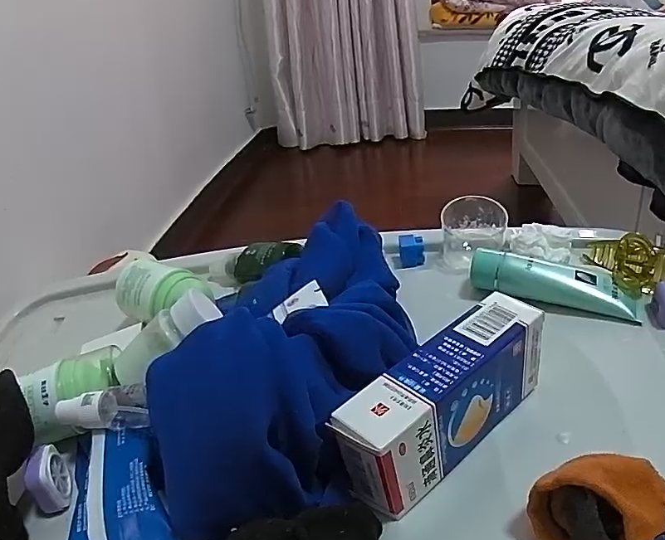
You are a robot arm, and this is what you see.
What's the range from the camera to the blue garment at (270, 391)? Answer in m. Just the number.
0.20
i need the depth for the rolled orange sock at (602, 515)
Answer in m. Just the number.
0.15
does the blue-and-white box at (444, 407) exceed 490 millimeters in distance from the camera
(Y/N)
N
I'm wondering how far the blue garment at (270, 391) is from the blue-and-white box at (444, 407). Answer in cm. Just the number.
7
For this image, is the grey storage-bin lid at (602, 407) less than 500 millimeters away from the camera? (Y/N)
Y
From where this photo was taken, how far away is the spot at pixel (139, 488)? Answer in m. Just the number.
0.22
